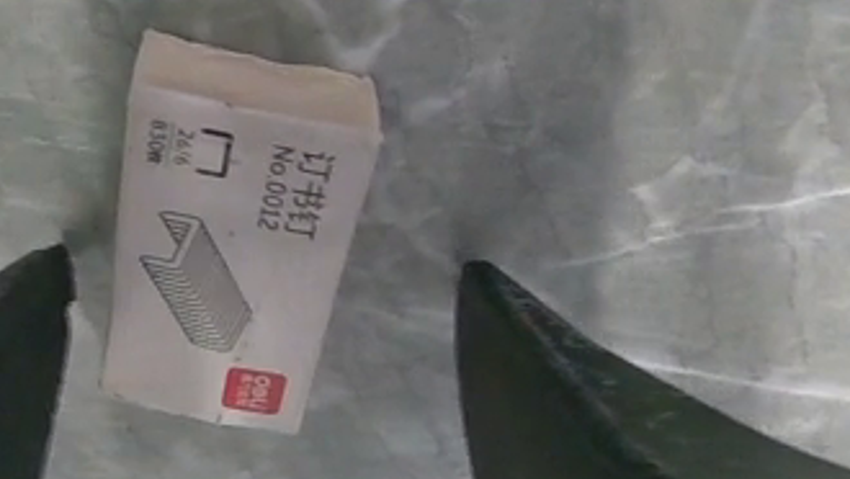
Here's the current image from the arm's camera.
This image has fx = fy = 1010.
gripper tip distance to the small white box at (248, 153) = 1.3 in
